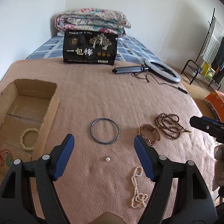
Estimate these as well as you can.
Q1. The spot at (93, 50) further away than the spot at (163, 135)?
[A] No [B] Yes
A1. [B] Yes

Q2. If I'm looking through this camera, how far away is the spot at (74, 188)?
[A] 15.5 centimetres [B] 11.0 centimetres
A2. [A] 15.5 centimetres

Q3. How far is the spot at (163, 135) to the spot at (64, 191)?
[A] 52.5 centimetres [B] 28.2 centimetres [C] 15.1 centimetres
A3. [B] 28.2 centimetres

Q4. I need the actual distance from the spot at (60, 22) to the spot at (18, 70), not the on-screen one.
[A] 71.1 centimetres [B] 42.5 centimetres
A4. [A] 71.1 centimetres

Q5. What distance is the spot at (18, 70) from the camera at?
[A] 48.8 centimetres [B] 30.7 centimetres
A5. [B] 30.7 centimetres

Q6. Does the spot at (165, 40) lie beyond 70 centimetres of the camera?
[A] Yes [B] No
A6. [A] Yes

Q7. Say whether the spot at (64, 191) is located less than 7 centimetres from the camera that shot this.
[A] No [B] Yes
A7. [A] No

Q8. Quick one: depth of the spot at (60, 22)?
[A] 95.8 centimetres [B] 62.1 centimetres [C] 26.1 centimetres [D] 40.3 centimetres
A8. [B] 62.1 centimetres

